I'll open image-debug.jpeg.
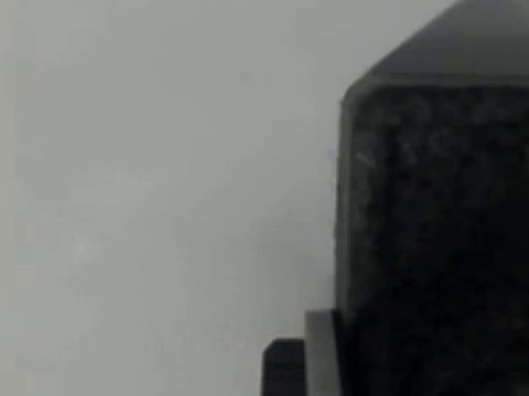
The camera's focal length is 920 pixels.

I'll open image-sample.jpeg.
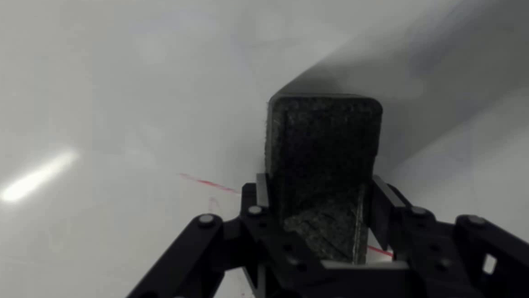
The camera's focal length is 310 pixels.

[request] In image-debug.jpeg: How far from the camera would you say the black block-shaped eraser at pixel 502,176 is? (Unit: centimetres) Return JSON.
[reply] {"answer_cm": 13.6}
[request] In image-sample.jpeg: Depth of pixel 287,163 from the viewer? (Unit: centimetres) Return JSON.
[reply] {"answer_cm": 14.1}
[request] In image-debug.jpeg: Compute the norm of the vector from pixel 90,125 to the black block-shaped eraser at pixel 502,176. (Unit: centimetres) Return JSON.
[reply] {"answer_cm": 7.2}
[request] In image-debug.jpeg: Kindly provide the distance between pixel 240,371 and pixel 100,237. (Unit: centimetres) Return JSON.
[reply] {"answer_cm": 3.7}
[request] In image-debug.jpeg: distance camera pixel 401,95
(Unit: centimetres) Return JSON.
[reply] {"answer_cm": 13.5}
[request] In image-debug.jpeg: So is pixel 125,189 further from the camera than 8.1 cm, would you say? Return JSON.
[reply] {"answer": true}
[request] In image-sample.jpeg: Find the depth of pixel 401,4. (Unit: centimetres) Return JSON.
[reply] {"answer_cm": 17.0}
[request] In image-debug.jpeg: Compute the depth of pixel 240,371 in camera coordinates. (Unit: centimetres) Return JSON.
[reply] {"answer_cm": 17.5}
